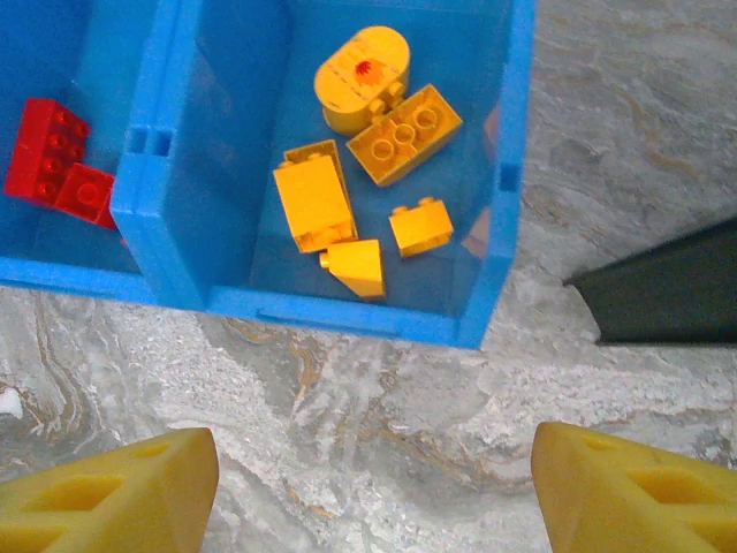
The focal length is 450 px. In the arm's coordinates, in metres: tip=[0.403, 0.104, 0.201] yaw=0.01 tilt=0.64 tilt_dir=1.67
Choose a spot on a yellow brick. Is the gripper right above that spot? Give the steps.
Yellow brick: at (420, 229)
Spot straight below the gripper: (396, 393)
Offset right in the image: about 0.018 m
Offset up in the image: about 0.091 m
Image right, in the arm's axes = (cos(yaw), sin(yaw)) = (cos(0.01), sin(0.01)) = (1.000, 0.010)
Image up, in the arm's axes = (-sin(yaw), cos(yaw)) = (-0.010, 1.000)
Move = offset right * image right + offset up * image up = 0.018 * (1.000, 0.010) + 0.091 * (-0.010, 1.000) = (0.017, 0.091) m
New position = tip + move = (0.403, 0.104) + (0.017, 0.091) = (0.420, 0.195) m
Distance to move = sqrt(0.017^2 + 0.091^2) = 0.093 m
Lined up (within 0.02 m)? 0.093 >= 0.02, so no
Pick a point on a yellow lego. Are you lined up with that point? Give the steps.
Yellow lego: at (416, 131)
Spot straight below the gripper: (396, 393)
Offset right in the image: about 0.019 m
Offset up in the image: about 0.156 m
Image right, in the arm's axes = (cos(yaw), sin(yaw)) = (cos(0.01), sin(0.01)) = (1.000, 0.010)
Image up, in the arm's axes = (-sin(yaw), cos(yaw)) = (-0.010, 1.000)
Move = offset right * image right + offset up * image up = 0.019 * (1.000, 0.010) + 0.156 * (-0.010, 1.000) = (0.017, 0.156) m
New position = tip + move = (0.403, 0.104) + (0.017, 0.156) = (0.420, 0.260) m
Distance to move = sqrt(0.017^2 + 0.156^2) = 0.157 m
Lined up (within 0.02 m)? 0.157 >= 0.02, so no
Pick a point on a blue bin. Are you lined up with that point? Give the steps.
Blue bin: at (192, 91)
Spot straight below the gripper: (396, 393)
Offset right in the image: about -0.081 m
Offset up in the image: about 0.135 m
Image right, in the arm's axes = (cos(yaw), sin(yaw)) = (cos(0.01), sin(0.01)) = (1.000, 0.010)
Image up, in the arm's axes = (-sin(yaw), cos(yaw)) = (-0.010, 1.000)
Move = offset right * image right + offset up * image up = -0.081 * (1.000, 0.010) + 0.135 * (-0.010, 1.000) = (-0.082, 0.134) m
New position = tip + move = (0.403, 0.104) + (-0.082, 0.134) = (0.321, 0.238) m
Distance to move = sqrt((-0.082)^2 + 0.134^2) = 0.157 m
Lined up (within 0.02 m)? 0.157 >= 0.02, so no
